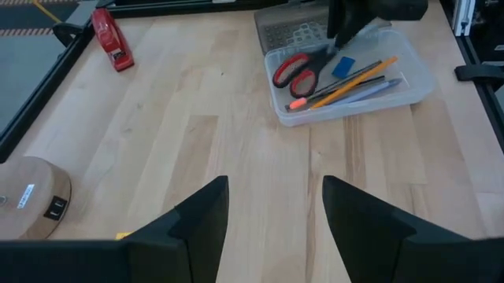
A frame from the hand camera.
Operator: How far would my fingertips travel in a straight line to get to the blue pen? (in metres)
Robot: The gap is 0.318 metres.
Operator: Is the gap between the fingertips and the orange pencil smaller than 0.6 metres?
Robot: yes
Operator: Is the small blue scrap at a distance of less than 0.61 metres from the tips of the gripper fingers?
Robot: yes
